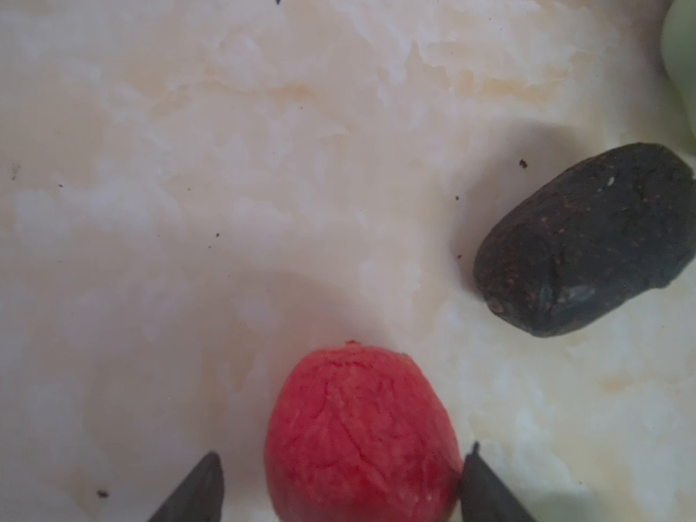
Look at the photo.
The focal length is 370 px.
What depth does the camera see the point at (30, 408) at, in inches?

4.6 inches

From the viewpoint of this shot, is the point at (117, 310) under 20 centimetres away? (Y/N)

Y

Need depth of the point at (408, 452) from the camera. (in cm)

8.9 centimetres

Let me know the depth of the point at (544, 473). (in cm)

15.1 centimetres

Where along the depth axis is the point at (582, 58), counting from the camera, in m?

0.185 metres

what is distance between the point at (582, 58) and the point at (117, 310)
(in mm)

233 millimetres

